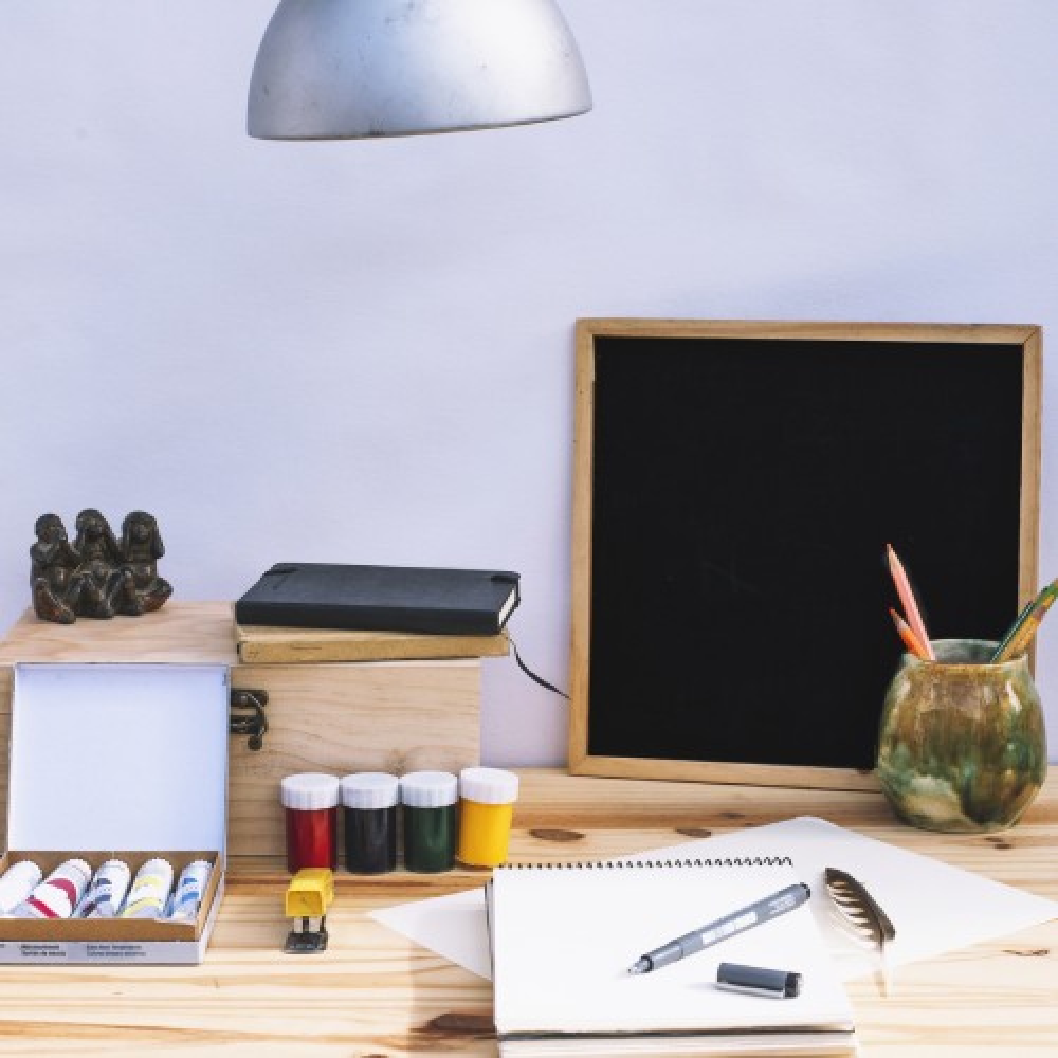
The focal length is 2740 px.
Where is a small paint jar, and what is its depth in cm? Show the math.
Position in the image: (485, 815)
Endpoints: (481, 866), (489, 769)
Size in pixels = sqrt((489 - 481)**2 + (866 - 769)**2) = 97 px
Actual size ~ 6.4 cm
Distance = focal length * actual size / size in pixels = 2740 * 6.4 / 97 = 180.8 cm
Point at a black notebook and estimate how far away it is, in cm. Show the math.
Position in the image: (381, 599)
Endpoints: (242, 597), (517, 599)
Size in pixels = sqrt((517 - 242)**2 + (599 - 597)**2) = 275 px
Actual size ~ 18.3 cm
Distance = focal length * actual size / size in pixels = 2740 * 18.3 / 275 = 182.3 cm
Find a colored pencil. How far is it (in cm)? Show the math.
Position in the image: (908, 602)
Endpoints: (887, 544), (932, 659)
Size in pixels = sqrt((932 - 887)**2 + (659 - 544)**2) = 123 px
Actual size ~ 8.4 cm
Distance = focal length * actual size / size in pixels = 2740 * 8.4 / 123 = 187.1 cm
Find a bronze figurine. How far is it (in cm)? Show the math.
Position in the image: (96, 568)
Endpoints: (30, 574), (157, 561)
Size in pixels = sqrt((157 - 30)**2 + (574 - 561)**2) = 128 px
Actual size ~ 8.8 cm
Distance = focal length * actual size / size in pixels = 2740 * 8.8 / 128 = 188.4 cm
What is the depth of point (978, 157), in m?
1.981
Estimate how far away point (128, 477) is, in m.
1.987
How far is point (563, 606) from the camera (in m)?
2.015
